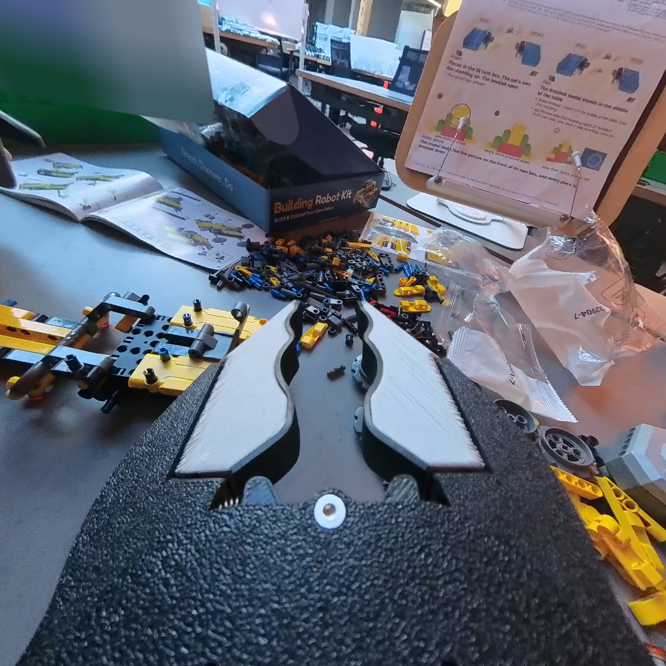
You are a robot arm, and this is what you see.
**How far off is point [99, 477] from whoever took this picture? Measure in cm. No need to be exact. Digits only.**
15

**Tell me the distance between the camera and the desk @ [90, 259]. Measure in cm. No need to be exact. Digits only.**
27

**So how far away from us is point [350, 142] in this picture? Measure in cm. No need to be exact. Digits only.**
37

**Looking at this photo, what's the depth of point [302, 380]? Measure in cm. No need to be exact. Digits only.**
22

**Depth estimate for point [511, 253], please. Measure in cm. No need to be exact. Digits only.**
47

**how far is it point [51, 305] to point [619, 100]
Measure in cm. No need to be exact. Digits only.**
70

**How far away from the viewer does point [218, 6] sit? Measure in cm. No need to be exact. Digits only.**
217

